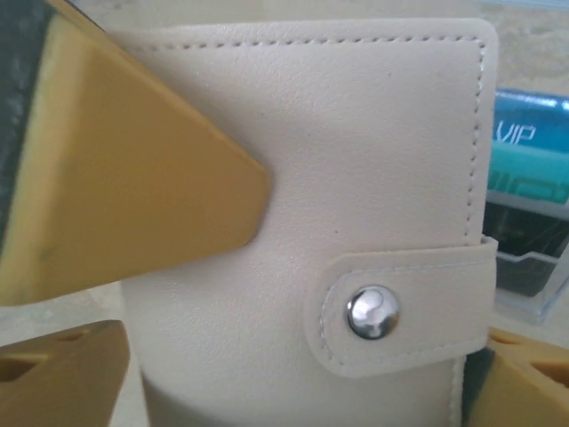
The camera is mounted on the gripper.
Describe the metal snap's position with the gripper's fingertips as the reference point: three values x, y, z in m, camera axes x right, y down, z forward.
0.015, -0.016, -0.032

